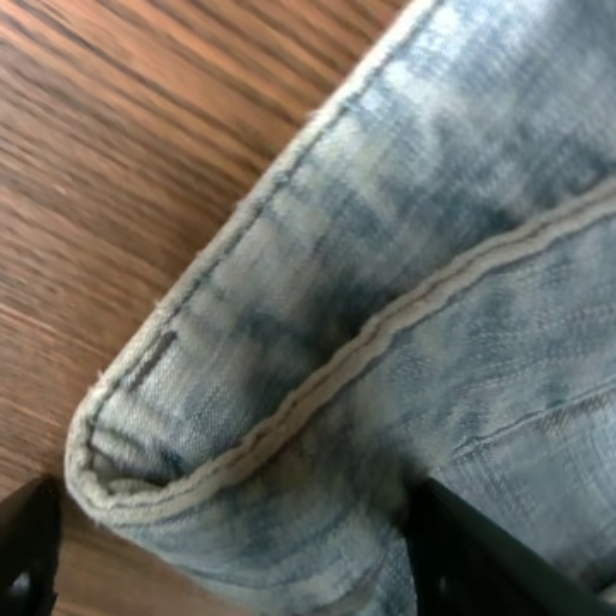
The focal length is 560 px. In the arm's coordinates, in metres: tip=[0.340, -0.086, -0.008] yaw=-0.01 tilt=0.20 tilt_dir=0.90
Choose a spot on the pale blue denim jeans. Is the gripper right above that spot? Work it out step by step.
Pale blue denim jeans: pixel (473, 308)
Going straight down, the gripper lands at: (231, 506)
Offset right in the image: about 0.040 m
Offset up in the image: about 0.033 m
Image right, in the arm's axes = (cos(yaw), sin(yaw)) = (cos(-0.01), sin(-0.01)) = (1.000, -0.010)
Image up, in the arm's axes = (-sin(yaw), cos(yaw)) = (0.010, 1.000)
Move = offset right * image right + offset up * image up = 0.040 * (1.000, -0.010) + 0.033 * (0.010, 1.000) = (0.040, 0.033) m
Target = tip + move = (0.340, -0.086) + (0.040, 0.033) = (0.380, -0.053) m
Length of the move = sqrt(0.040^2 + 0.033^2) = 0.052 m
Lined up (within 0.02 m)? 0.052 >= 0.02, so no
